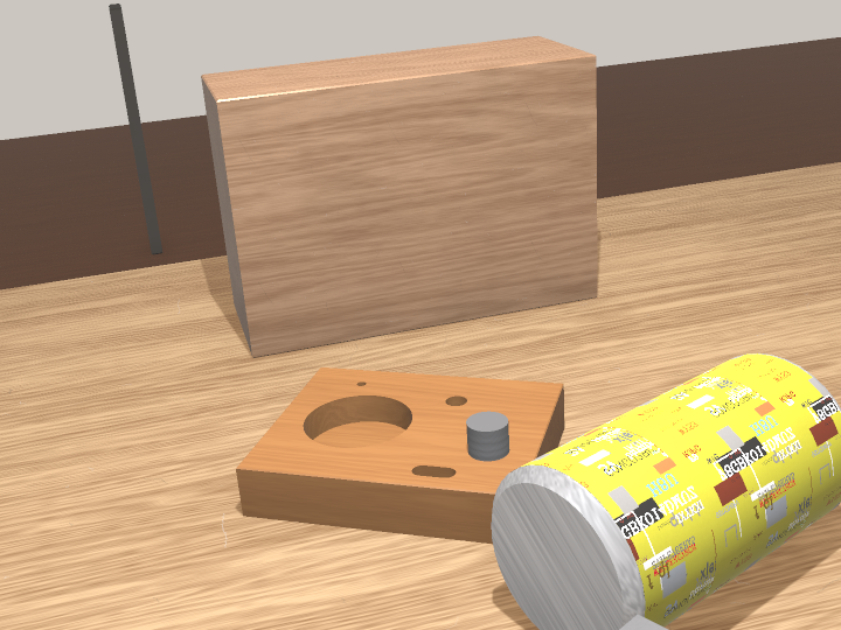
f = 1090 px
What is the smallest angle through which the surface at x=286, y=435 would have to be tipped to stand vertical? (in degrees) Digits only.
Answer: 90
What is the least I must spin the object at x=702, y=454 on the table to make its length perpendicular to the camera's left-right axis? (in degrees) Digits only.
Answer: 53
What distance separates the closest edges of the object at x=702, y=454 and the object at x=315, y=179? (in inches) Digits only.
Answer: 7.8
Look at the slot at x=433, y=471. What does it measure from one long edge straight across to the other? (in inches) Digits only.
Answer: 0.3
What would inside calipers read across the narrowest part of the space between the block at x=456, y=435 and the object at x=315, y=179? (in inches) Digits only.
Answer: 2.9
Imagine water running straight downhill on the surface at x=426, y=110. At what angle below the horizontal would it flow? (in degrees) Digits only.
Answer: 90
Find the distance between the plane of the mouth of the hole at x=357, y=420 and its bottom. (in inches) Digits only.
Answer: 0.5
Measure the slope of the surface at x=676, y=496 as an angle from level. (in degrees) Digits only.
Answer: 45
